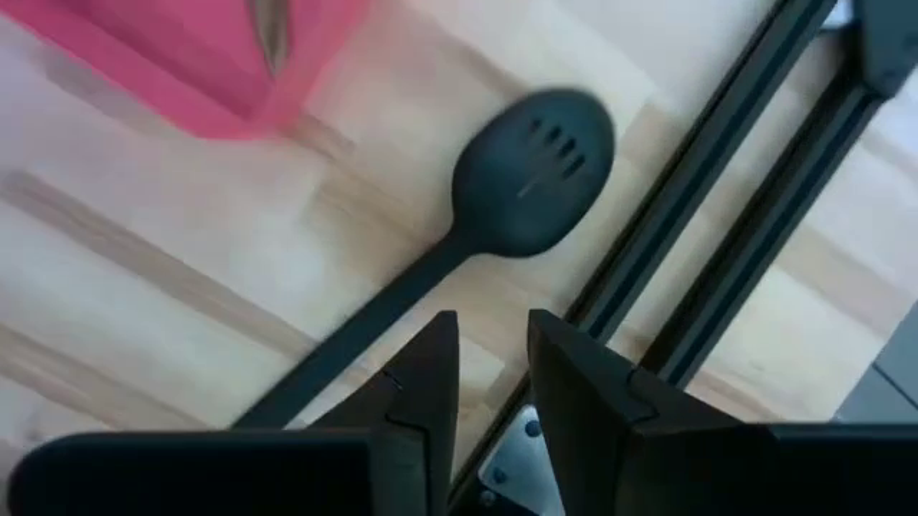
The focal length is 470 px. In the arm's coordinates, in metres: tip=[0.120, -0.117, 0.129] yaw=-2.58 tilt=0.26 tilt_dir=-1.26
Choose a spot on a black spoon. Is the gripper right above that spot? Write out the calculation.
Black spoon: at (534, 165)
Going straight down, the gripper lands at: (459, 261)
Gap right in the image ≈ 0.037 m
Gap up in the image ≈ 0.050 m
Image right, in the arm's axes = (cos(yaw), sin(yaw)) = (cos(-2.58), sin(-2.58)) = (-0.846, -0.533)
Image up, in the arm's axes = (-sin(yaw), cos(yaw)) = (0.533, -0.846)
Move = gap right × image right + gap up × image up = 0.037 × (-0.846, -0.533) + 0.050 × (0.533, -0.846) = (-0.005, -0.062) m
Goal = tip + move = (0.120, -0.117) + (-0.005, -0.062) = (0.115, -0.179) m
Length of the move = √((-0.005)² + (-0.062)²) = 0.062 m
Lined up (within 0.02 m)? 0.062 ≥ 0.02, so no
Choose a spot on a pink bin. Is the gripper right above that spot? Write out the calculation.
Pink bin: at (174, 49)
Going straight down, the gripper lands at: (459, 261)
Gap right in the image ≈ -0.139 m
Gap up in the image ≈ 0.104 m
Image right, in the arm's axes = (cos(yaw), sin(yaw)) = (cos(-2.58), sin(-2.58)) = (-0.846, -0.533)
Image up, in the arm's axes = (-sin(yaw), cos(yaw)) = (0.533, -0.846)
Move = gap right × image right + gap up × image up = -0.139 × (-0.846, -0.533) + 0.104 × (0.533, -0.846) = (0.173, -0.014) m
Goal = tip + move = (0.120, -0.117) + (0.173, -0.014) = (0.293, -0.131) m
Length of the move = √(0.173² + (-0.014)²) = 0.174 m
Lined up (within 0.02 m)? 0.174 ≥ 0.02, so no
